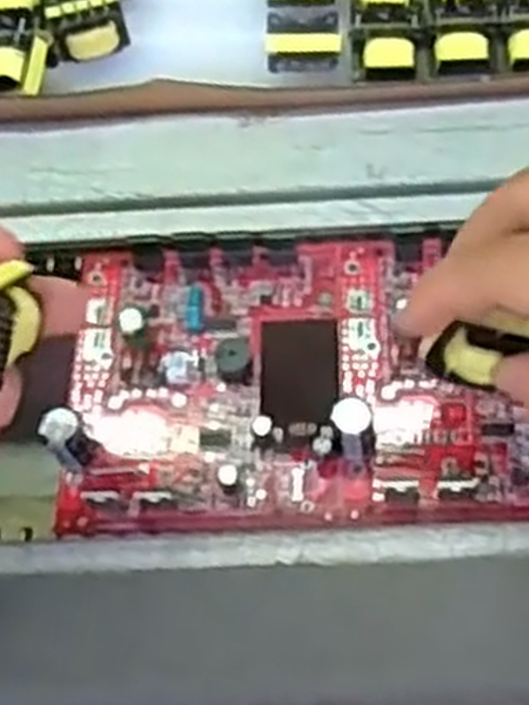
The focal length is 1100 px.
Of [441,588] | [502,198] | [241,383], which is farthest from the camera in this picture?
[241,383]

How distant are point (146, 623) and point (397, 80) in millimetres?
189

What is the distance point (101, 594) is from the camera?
31.4 centimetres

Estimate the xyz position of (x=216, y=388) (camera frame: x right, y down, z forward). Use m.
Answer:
(-0.014, 0.011, 0.345)

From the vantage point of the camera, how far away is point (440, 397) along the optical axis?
33.5 cm

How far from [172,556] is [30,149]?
0.150 m

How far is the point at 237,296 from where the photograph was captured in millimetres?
356

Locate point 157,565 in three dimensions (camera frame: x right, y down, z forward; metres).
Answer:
(-0.029, 0.058, 0.316)

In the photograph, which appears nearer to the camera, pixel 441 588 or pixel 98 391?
pixel 441 588

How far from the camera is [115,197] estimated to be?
364 millimetres

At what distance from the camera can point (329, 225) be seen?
1.171 ft

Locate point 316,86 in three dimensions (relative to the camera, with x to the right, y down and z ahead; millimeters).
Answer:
(17, -90, 366)

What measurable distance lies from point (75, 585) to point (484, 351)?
0.426 feet

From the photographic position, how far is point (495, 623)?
299mm

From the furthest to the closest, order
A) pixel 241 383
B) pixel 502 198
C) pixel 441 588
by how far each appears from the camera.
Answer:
pixel 241 383 → pixel 441 588 → pixel 502 198

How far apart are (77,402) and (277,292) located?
71 millimetres

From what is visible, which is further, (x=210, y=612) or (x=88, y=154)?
(x=88, y=154)

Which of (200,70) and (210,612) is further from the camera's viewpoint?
(200,70)

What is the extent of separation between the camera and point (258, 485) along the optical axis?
0.332 metres

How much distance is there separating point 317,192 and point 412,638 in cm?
14.2

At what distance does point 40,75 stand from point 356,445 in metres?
0.163

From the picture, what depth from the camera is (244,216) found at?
0.359m

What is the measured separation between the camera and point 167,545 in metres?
0.322
